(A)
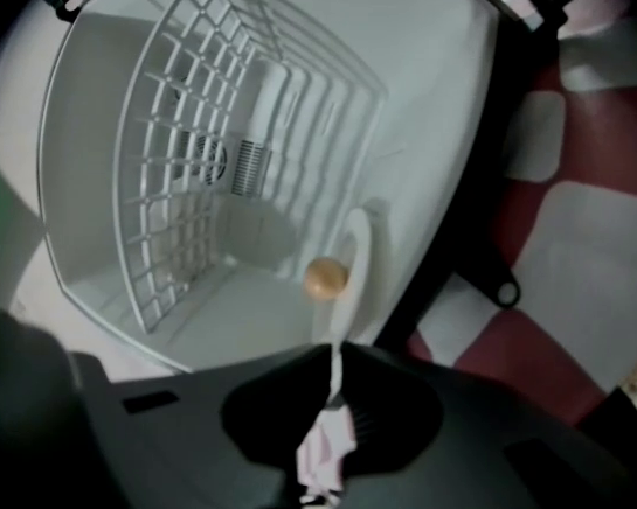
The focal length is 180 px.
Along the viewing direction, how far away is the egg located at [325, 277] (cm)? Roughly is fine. 15
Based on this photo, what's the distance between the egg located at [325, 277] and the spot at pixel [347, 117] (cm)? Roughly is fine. 24
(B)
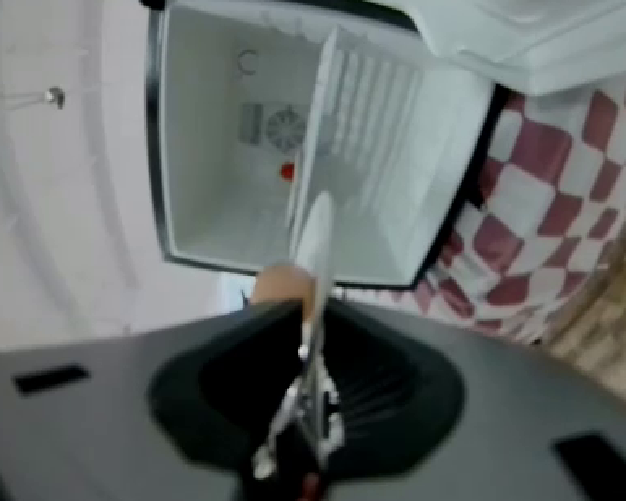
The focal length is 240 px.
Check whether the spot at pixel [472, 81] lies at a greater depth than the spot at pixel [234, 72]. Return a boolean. false
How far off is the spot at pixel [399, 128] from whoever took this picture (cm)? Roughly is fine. 45
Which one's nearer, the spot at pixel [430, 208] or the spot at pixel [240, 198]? spot at pixel [430, 208]
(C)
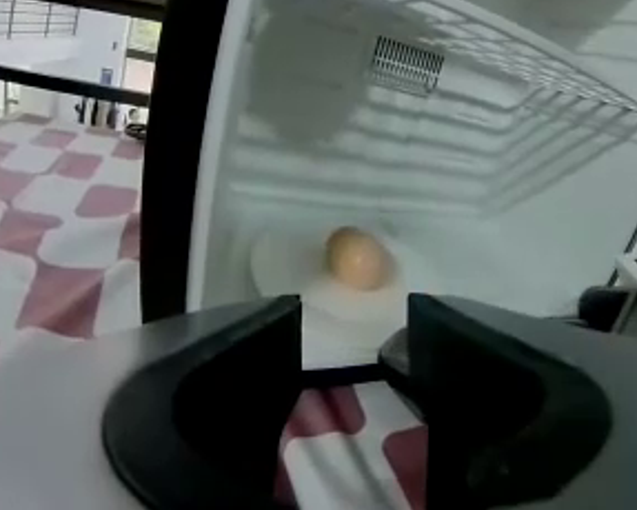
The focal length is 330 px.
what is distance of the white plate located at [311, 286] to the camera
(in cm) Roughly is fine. 25
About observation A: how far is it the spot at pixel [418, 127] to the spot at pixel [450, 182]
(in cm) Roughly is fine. 7
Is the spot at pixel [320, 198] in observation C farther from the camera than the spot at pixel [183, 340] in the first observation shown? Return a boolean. true
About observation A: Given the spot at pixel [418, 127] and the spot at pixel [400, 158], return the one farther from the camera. spot at pixel [400, 158]
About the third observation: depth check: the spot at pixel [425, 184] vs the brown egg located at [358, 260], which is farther spot at pixel [425, 184]
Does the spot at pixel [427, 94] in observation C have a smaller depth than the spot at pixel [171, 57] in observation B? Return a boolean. false
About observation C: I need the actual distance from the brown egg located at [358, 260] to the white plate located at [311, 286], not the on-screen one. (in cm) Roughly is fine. 4
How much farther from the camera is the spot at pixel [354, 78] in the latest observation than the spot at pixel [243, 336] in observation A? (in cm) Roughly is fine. 11
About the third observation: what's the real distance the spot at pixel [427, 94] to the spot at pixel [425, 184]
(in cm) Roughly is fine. 12
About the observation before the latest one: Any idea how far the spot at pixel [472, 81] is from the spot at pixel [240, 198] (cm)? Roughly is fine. 48
